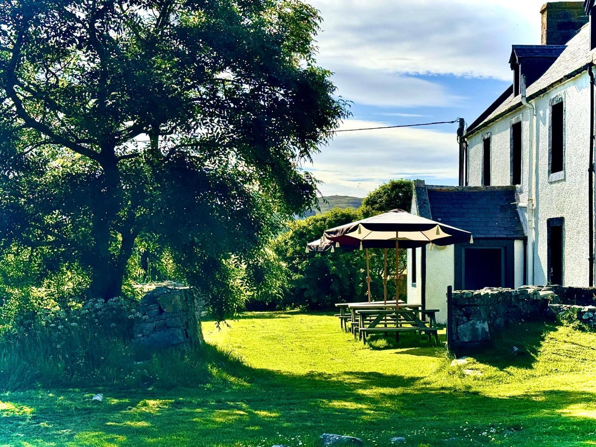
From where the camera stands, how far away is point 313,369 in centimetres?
1290

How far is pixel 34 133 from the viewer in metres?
13.7

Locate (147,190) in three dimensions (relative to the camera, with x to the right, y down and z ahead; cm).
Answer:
(-296, -65, 1254)

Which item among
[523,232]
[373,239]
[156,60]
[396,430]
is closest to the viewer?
[396,430]

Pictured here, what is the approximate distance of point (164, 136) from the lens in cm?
1333

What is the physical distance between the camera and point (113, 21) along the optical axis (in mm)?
12625

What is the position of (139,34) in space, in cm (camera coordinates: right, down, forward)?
(-321, -383, 1295)

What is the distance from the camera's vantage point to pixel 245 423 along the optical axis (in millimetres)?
8125

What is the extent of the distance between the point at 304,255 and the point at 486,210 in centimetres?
1087

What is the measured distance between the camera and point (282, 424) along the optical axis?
26.2ft

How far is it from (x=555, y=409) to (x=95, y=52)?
33.8 feet

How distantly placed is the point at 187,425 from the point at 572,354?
7.07 m

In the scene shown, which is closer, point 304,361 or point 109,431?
point 109,431

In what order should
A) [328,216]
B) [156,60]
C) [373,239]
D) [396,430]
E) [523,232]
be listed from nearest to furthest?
[396,430]
[156,60]
[373,239]
[523,232]
[328,216]

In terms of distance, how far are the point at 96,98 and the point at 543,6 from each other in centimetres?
1803

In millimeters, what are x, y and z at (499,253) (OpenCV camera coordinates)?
(6329, 939, 20047)

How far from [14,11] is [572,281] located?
47.0 feet

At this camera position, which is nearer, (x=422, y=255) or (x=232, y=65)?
(x=232, y=65)

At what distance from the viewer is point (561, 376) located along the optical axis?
10500mm

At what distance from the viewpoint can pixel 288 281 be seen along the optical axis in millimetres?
28125

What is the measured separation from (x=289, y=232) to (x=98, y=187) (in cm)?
1706

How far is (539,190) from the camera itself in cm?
1881

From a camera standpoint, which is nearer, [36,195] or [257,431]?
[257,431]
